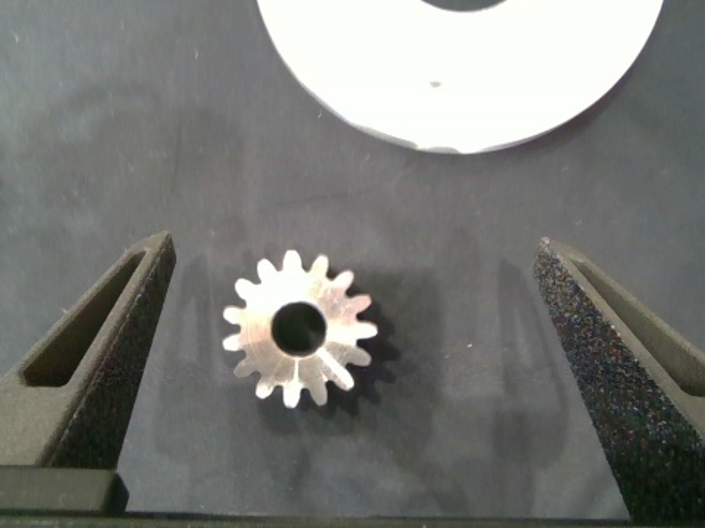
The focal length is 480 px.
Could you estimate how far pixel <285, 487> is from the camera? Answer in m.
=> ~0.147 meters
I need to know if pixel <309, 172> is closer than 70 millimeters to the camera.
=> No
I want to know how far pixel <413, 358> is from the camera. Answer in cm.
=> ~15.4 centimeters
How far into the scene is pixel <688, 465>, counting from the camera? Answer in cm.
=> ~7.6 centimeters
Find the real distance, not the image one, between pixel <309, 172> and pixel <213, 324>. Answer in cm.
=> ~5.8 centimeters
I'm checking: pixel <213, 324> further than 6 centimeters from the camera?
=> Yes
